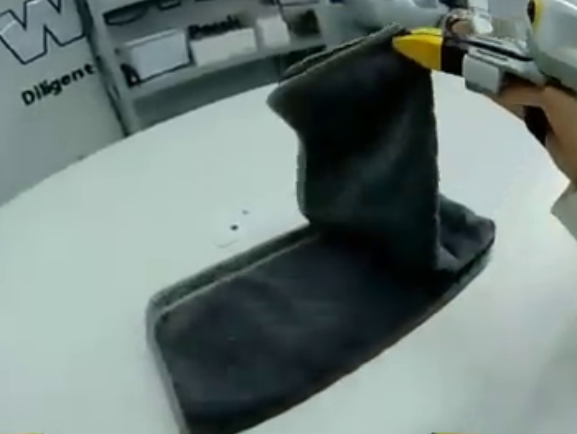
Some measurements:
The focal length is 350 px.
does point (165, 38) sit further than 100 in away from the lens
No.
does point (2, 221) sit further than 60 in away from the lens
No.
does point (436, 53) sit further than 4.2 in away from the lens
Yes.
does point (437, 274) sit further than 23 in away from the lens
No.
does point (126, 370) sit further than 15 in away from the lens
No.
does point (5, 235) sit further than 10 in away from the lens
Yes.
